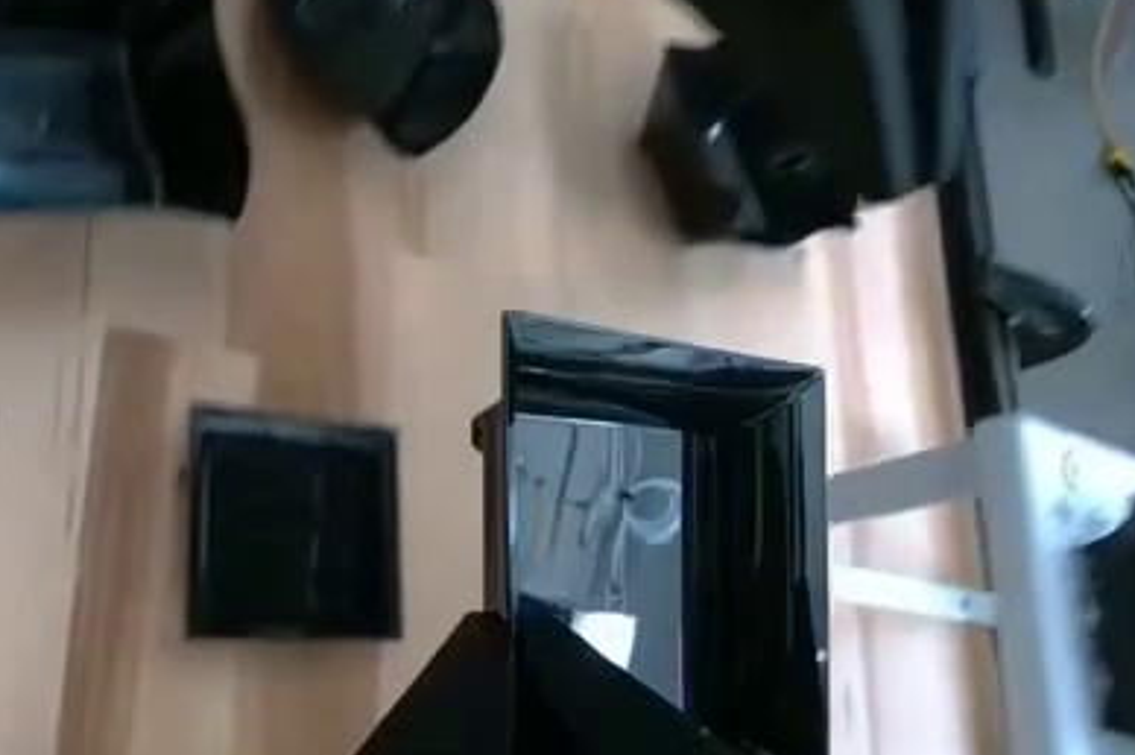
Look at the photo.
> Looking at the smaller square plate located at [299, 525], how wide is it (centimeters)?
Around 5.9 cm
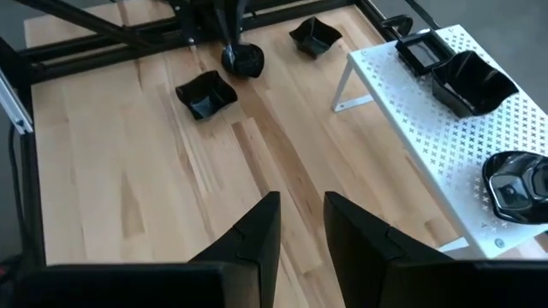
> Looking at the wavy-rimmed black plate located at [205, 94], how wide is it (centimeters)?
Around 8.4 cm
